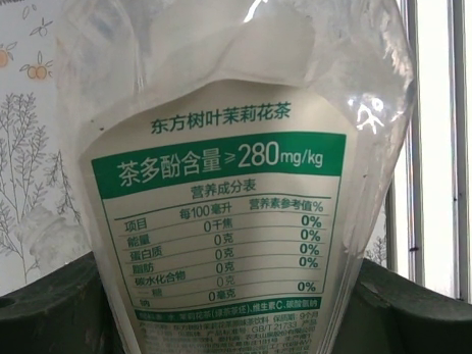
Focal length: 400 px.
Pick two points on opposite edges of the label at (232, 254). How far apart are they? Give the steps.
Physical size ≈ 4.3 cm
Edge pixels: (108, 244), (339, 263)
Size in pixels = √((339 - 108)² + (263 - 244)²) = 232 px
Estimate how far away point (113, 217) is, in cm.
6.6
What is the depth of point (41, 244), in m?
0.32
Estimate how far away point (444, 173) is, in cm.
27.3
